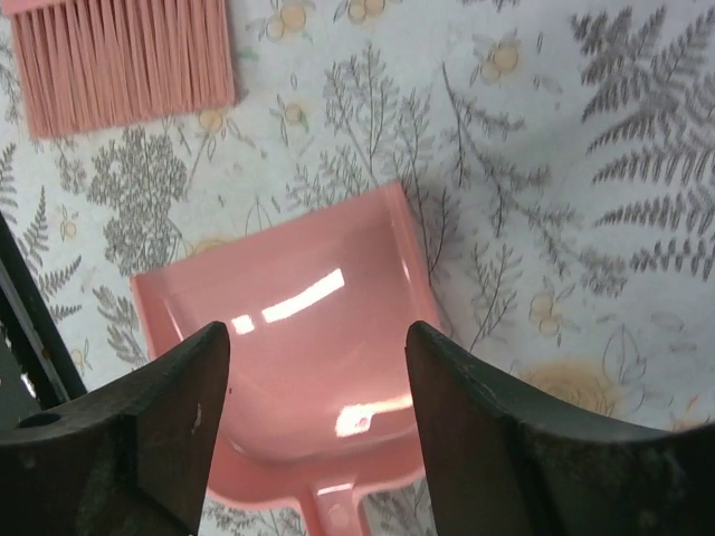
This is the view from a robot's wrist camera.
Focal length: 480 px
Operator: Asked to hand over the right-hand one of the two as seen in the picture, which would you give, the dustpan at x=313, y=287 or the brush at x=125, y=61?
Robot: the dustpan
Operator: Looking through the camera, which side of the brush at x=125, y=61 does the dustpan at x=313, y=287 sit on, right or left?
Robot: right
